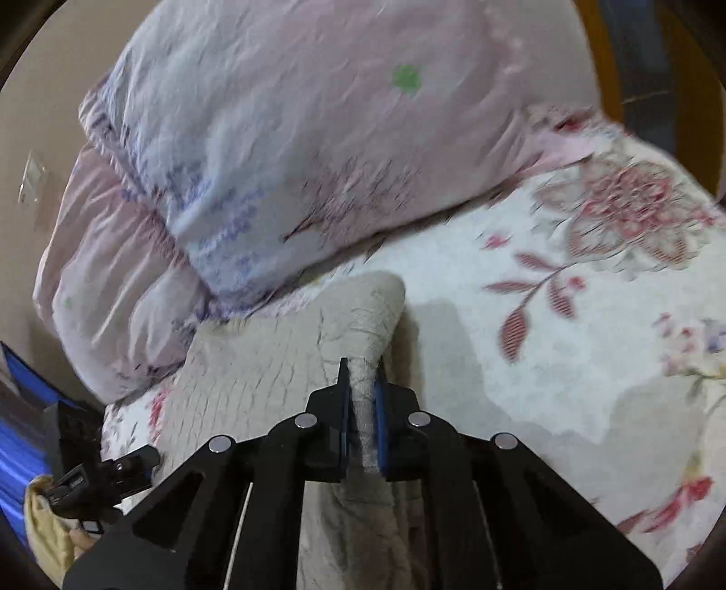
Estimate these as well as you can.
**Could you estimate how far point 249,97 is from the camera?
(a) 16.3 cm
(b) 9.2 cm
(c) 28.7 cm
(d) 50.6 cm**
(a)

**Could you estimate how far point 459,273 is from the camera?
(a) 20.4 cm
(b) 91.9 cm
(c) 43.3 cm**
(a)

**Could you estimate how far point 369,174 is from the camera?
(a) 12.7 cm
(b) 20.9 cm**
(b)

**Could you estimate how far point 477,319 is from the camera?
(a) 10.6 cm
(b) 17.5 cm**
(b)

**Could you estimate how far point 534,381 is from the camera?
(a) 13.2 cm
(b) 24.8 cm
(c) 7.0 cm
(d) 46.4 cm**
(a)

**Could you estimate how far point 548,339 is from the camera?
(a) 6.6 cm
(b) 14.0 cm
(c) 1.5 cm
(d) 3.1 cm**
(b)

